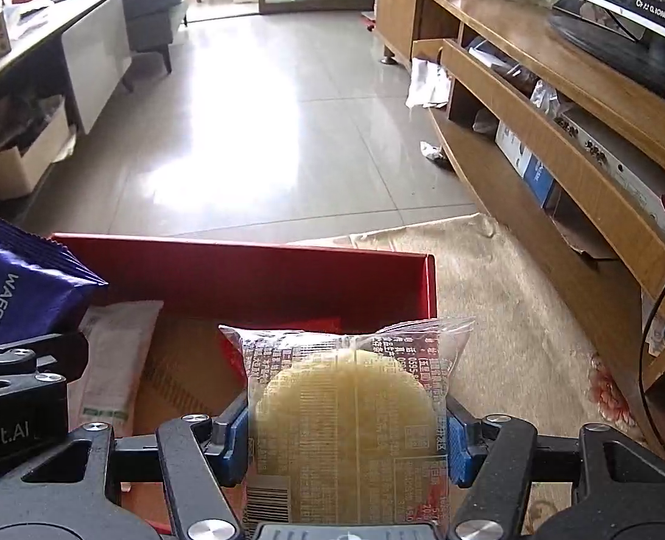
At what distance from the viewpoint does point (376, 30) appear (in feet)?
4.785

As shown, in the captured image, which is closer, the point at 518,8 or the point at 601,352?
the point at 601,352

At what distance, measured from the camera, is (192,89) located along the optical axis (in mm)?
1367

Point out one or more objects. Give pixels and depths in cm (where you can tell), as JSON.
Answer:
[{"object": "wooden TV stand", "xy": [623, 138]}, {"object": "blue packet", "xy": [14, 301], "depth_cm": 14.0}, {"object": "red box", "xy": [288, 271], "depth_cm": 28.6}, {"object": "pale flat packet", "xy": [112, 362], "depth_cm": 26.6}, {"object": "clear-wrapped round pale cake", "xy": [349, 411]}]

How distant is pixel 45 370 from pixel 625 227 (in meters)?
0.479

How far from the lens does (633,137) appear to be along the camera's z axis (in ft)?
1.166

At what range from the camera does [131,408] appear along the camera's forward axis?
25.4 cm

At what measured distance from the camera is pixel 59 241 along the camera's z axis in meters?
0.292

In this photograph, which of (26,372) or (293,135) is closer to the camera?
(26,372)

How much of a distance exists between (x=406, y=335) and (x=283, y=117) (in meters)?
1.155

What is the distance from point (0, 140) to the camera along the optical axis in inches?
27.31

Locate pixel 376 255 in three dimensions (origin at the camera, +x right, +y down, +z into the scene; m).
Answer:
(0.026, -0.009, 0.273)

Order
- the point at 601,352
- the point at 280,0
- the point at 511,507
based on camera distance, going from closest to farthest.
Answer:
the point at 511,507 → the point at 601,352 → the point at 280,0

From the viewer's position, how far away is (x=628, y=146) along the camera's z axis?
1.487ft

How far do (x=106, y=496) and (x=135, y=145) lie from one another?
119.0 cm

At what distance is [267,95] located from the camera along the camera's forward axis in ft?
4.258

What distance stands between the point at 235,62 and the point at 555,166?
1.388 meters

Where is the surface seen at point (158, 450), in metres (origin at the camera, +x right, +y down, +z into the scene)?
(-0.036, 0.036, 0.083)
